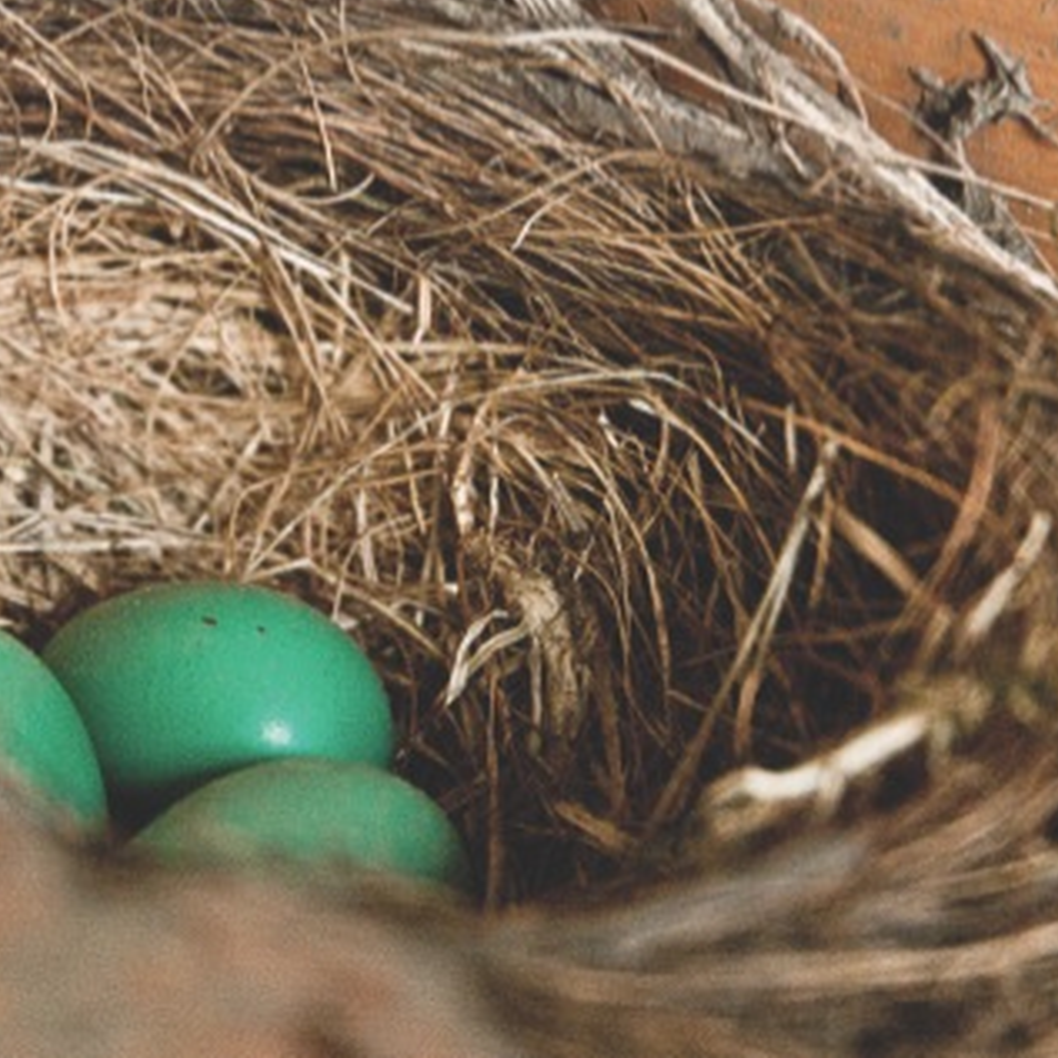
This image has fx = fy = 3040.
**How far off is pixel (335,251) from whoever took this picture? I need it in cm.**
29.2 cm

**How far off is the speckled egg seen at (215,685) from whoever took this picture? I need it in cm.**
25.6 cm

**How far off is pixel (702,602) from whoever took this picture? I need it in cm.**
26.7 cm

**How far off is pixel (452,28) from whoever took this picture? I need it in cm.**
28.7 cm

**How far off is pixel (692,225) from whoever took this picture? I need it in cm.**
27.6 cm

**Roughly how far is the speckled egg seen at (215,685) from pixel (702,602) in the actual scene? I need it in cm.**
4.5 cm

